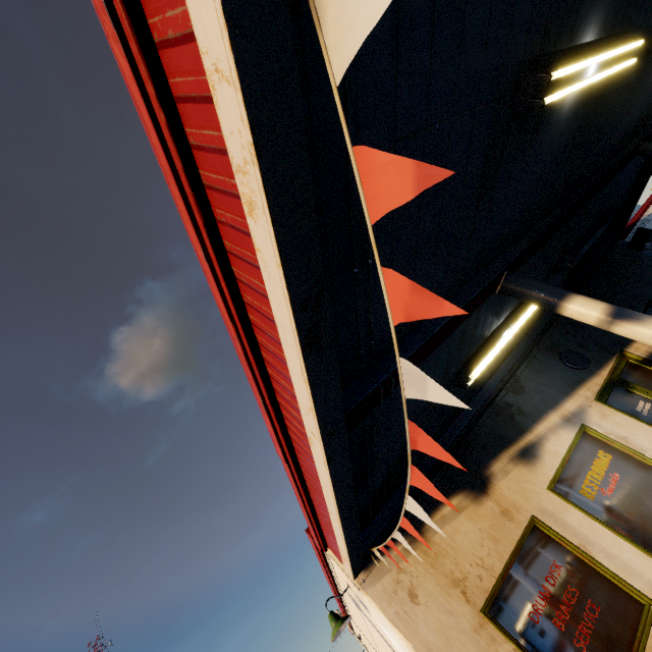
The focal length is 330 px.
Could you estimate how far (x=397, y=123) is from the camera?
1.98 meters

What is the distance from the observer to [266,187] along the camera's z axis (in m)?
1.22

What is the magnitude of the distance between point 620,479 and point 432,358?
15.3 feet

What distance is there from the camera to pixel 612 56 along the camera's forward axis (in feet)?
12.3

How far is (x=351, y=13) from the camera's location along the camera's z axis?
927 millimetres

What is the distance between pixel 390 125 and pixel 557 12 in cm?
226

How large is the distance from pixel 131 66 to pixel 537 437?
303 inches

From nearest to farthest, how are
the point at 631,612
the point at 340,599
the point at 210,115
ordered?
the point at 210,115 → the point at 631,612 → the point at 340,599

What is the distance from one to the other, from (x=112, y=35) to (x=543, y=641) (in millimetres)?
7141

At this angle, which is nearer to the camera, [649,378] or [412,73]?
[412,73]

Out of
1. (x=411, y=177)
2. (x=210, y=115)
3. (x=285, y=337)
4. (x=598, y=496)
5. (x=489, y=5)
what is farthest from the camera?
(x=598, y=496)

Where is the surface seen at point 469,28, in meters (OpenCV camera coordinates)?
(0.91, -1.89, 2.07)

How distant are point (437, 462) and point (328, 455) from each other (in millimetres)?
4222

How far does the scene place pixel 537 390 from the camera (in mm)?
7125

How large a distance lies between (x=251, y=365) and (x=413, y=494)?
453 centimetres

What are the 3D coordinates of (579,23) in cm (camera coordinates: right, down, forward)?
(240, -287, 309)

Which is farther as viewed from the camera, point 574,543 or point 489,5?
point 574,543

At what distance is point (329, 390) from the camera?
2146 millimetres

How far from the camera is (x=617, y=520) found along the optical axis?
17.1 feet

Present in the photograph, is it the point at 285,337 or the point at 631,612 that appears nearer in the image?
the point at 285,337

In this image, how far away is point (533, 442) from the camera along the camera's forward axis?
6266 millimetres

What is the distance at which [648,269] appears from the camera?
987 centimetres

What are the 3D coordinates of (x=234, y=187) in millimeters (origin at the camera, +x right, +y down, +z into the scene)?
(-396, -600, 1417)
